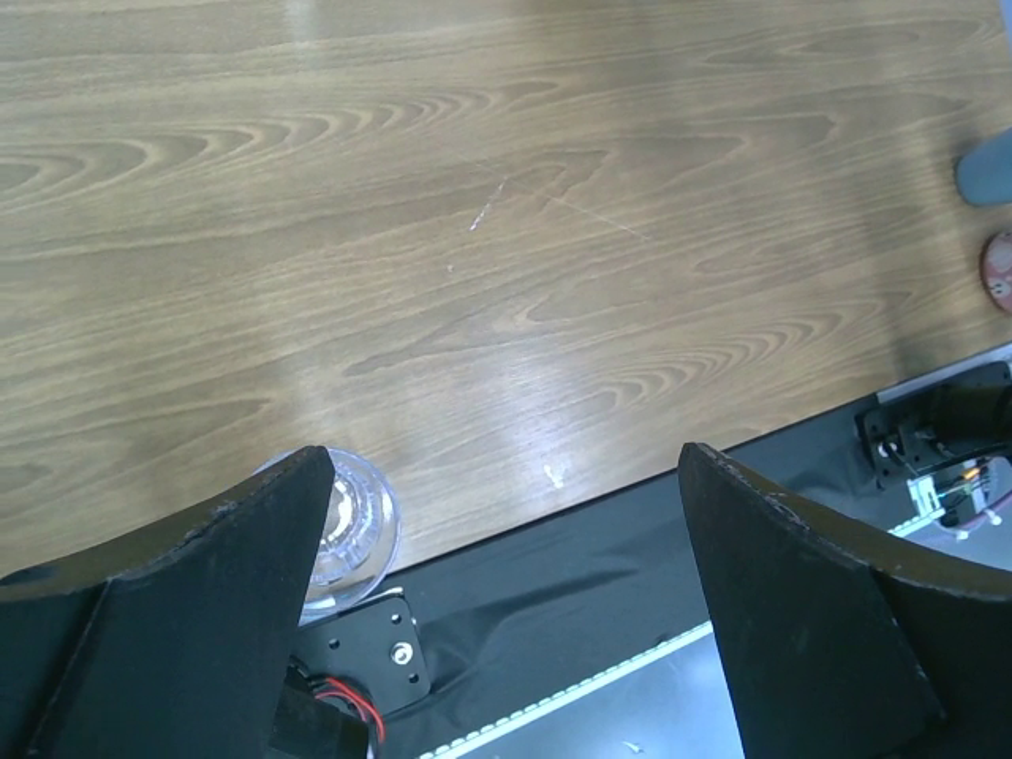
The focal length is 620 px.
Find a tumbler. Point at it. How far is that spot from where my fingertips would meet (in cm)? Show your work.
Where the fingertips would meet: at (503, 457), depth ≈ 14.9 cm
Tumbler: at (351, 522), depth ≈ 39.8 cm
Forward = object depth - fingertip depth = 39.8 - 14.9 = 24.9 cm
Right of the fingertips ≈ -10.1 cm
Down from the fingertips ≈ 7.2 cm
Total distance = √(forward² + right² + down²) = √(24.9² + (-10.1)² + 7.2²) = 27.8 cm
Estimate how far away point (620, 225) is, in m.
0.483
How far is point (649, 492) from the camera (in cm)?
47.4
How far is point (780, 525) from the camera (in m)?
0.094
